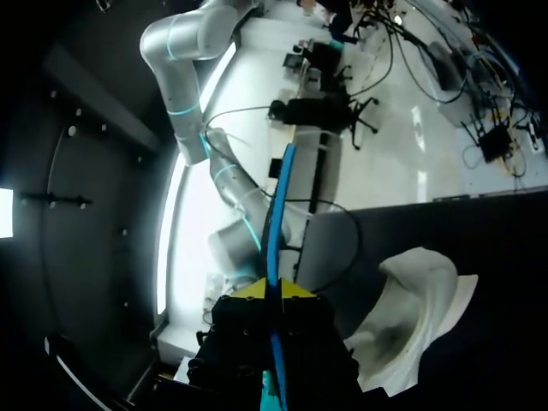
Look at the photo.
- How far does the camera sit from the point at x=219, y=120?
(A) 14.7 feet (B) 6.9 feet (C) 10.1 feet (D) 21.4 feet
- (C) 10.1 feet
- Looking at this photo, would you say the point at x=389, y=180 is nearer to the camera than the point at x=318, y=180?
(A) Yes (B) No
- (A) Yes
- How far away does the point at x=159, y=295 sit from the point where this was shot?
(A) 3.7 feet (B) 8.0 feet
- (B) 8.0 feet
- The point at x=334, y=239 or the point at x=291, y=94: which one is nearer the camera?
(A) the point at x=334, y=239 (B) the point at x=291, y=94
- (A) the point at x=334, y=239
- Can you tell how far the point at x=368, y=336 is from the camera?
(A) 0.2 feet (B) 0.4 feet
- (B) 0.4 feet
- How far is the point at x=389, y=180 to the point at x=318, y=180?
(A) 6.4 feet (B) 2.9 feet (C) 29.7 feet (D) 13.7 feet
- (A) 6.4 feet
